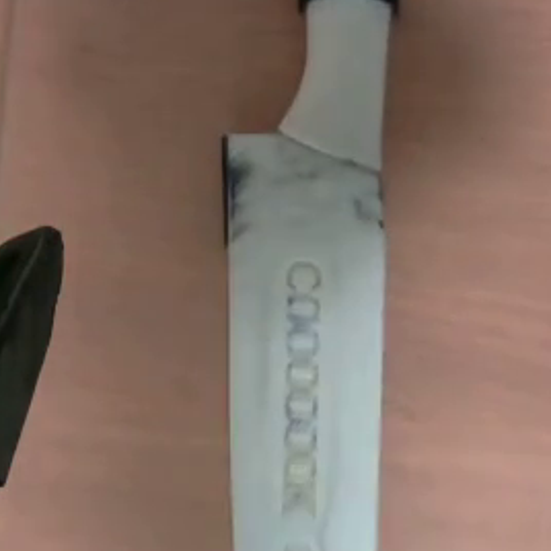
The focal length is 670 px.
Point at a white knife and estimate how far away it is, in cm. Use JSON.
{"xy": [305, 231], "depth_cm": 19.6}
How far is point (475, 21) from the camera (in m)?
0.21
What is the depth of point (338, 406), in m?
0.20
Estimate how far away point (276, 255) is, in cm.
19.7
